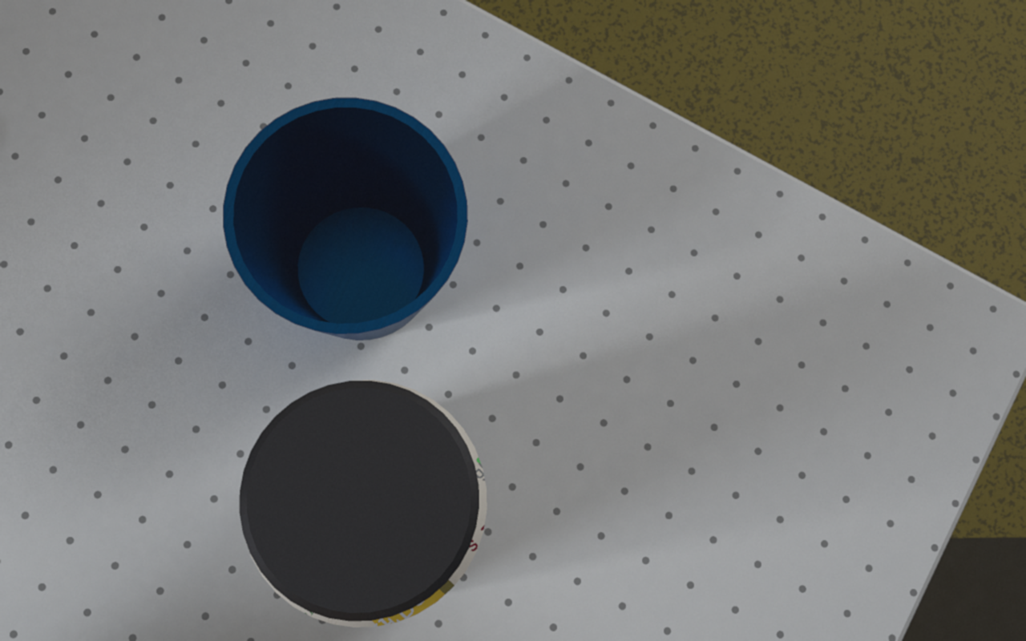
Q: Quick one: the jar near (362, 503) or the cup near (345, 217), which is farther out from the camera?
A: The cup.
Q: Quick one: the spot at (375, 437) or the spot at (285, 290), which is farther out from the camera?
A: The spot at (285, 290).
Q: Quick one: the spot at (248, 151) or the spot at (833, 305), which is farther out from the camera?
A: The spot at (833, 305).
Q: what depth is the spot at (952, 363) at
Round it.
A: 0.45 m.
Q: Depth to the spot at (283, 401), please. Round it.
A: 0.44 m.
